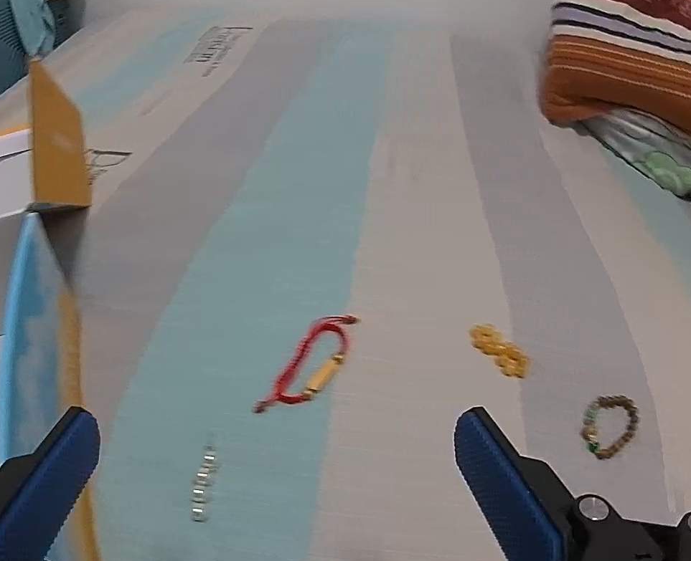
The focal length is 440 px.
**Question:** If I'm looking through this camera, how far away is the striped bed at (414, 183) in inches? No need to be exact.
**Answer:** 21 in

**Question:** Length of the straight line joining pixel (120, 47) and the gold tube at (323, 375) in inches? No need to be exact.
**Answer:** 38 in

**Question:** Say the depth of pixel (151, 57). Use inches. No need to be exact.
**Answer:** 32 in

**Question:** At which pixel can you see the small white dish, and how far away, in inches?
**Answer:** This image doesn't seem to have a small white dish in it.

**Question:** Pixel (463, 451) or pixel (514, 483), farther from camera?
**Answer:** pixel (463, 451)

